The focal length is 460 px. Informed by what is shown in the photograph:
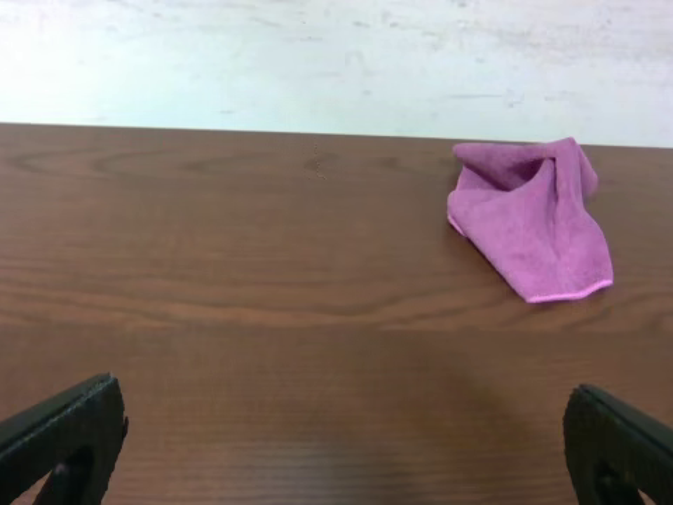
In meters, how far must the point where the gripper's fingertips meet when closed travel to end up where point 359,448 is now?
0.182

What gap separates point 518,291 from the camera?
1.198 feet

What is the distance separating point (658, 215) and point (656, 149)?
0.663ft

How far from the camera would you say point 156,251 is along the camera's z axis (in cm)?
39.2

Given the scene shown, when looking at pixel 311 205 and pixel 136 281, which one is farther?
pixel 311 205

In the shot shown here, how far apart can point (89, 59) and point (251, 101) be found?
207mm

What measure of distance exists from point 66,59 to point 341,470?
1.949 ft

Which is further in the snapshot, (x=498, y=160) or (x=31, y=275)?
(x=498, y=160)

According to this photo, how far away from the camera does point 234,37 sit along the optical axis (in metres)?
0.557

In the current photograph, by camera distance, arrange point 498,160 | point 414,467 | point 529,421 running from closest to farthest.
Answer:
point 414,467 < point 529,421 < point 498,160

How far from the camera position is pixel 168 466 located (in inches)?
9.68

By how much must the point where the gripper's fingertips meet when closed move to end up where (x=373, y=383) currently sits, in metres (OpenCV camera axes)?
(0.023, 0.050, 0.200)

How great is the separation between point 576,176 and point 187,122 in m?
0.482

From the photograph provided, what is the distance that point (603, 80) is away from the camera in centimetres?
58.4

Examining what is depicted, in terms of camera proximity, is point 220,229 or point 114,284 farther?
point 220,229

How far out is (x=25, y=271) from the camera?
364 millimetres

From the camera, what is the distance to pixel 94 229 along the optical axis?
41.3cm

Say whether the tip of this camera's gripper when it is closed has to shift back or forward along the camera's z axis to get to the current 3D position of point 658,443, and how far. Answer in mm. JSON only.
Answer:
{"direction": "back", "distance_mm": 28}

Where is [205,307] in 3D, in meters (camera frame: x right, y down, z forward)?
(-0.098, 0.041, 0.341)

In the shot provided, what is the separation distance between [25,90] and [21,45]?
56mm

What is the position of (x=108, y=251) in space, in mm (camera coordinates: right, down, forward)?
(-194, -1, 389)

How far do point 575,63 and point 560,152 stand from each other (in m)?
0.275

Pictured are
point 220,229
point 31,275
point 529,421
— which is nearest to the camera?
point 529,421

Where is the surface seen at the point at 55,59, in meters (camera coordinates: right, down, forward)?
(-0.354, -0.243, 0.571)

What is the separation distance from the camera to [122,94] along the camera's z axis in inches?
23.43

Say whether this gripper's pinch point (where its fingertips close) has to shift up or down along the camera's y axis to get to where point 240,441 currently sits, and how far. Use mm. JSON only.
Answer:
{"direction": "down", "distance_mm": 73}

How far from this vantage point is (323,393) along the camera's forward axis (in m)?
0.287
